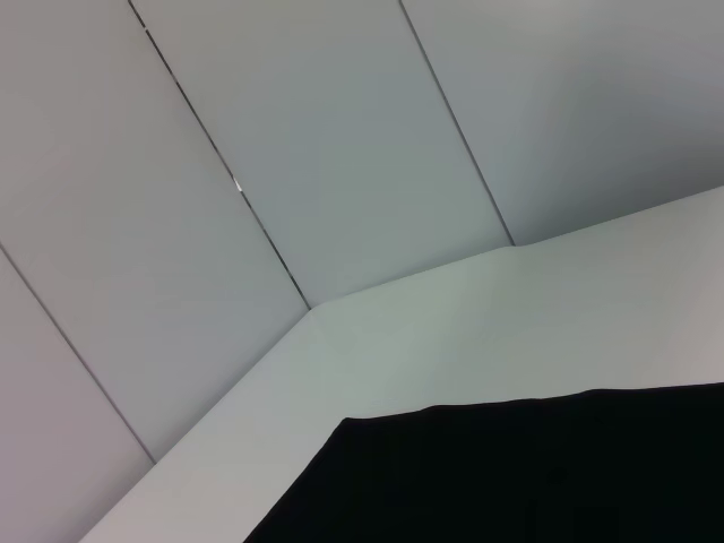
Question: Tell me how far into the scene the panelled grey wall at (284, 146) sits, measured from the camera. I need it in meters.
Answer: 1.027 m

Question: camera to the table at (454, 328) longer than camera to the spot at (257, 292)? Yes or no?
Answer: no

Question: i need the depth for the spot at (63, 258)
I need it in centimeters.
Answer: 88.3 cm

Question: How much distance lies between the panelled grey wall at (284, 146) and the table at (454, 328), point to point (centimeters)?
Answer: 40.6 cm

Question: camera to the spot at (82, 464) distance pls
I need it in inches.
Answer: 34.1 in

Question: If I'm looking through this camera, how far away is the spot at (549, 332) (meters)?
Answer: 0.686 m

